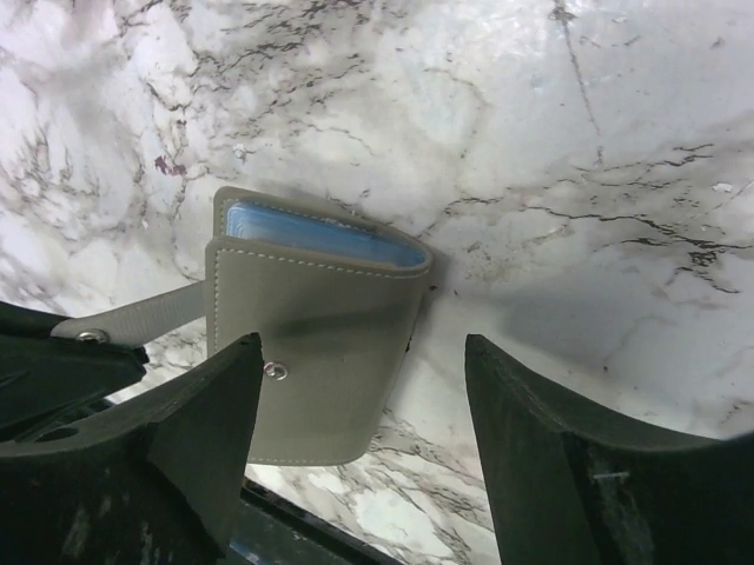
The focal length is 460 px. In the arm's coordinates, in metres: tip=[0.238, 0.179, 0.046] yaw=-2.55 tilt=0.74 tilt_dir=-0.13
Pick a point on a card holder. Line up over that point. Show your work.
Card holder: pixel (328, 283)
Going straight down, the gripper lands at: (384, 330)
Offset right in the picture ≈ -0.012 m
Offset up in the picture ≈ 0.020 m
Picture right, in the arm's axes = (cos(yaw), sin(yaw)) = (cos(-2.55), sin(-2.55)) = (-0.830, -0.558)
Picture up, in the arm's axes = (-sin(yaw), cos(yaw)) = (0.558, -0.830)
Move = offset right × picture right + offset up × picture up = -0.012 × (-0.830, -0.558) + 0.020 × (0.558, -0.830) = (0.021, -0.010) m
Goal = tip + move = (0.238, 0.179) + (0.021, -0.010) = (0.259, 0.169) m
Distance to move = √(0.021² + (-0.010)²) = 0.023 m
Lined up to begin with (within 0.02 m)? 0.023 ≥ 0.02, so no
